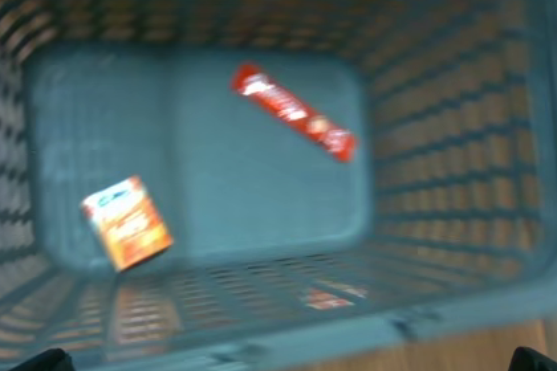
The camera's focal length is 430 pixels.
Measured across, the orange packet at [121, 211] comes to 0.05 m.
